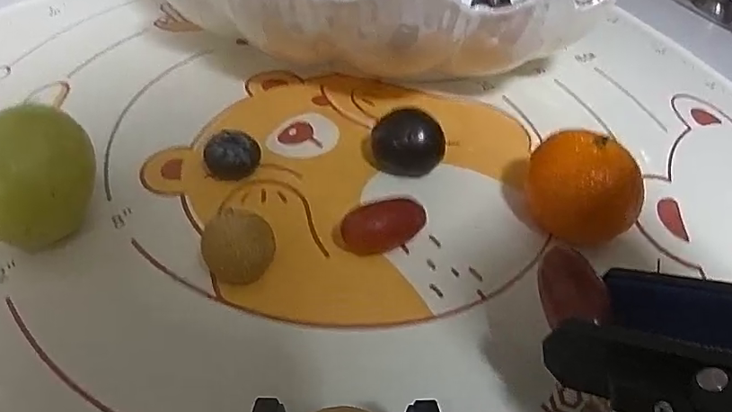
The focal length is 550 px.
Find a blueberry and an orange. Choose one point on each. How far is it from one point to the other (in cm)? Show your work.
Blueberry: pixel (228, 153), depth: about 19.8 cm
Orange: pixel (583, 178), depth: about 18.1 cm
Gap across the image: about 12.8 cm
Depth gap = 19.8 - 18.1 = 1.7 cm
Total distance = sqrt(gap across the image^2 + depth gap^2) = sqrt(12.8^2 + 1.7^2) = 12.9 cm
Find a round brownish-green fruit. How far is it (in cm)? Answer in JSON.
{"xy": [29, 169], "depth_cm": 14.9}
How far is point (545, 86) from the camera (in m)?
0.282
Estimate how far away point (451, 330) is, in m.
0.173
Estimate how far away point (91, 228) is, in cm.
18.5
